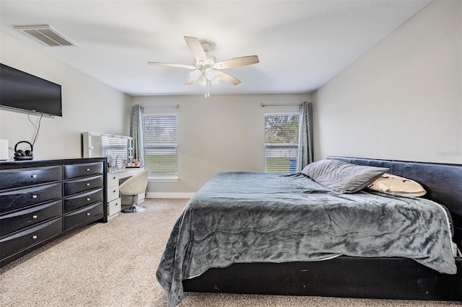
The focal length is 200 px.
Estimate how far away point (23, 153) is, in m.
2.244
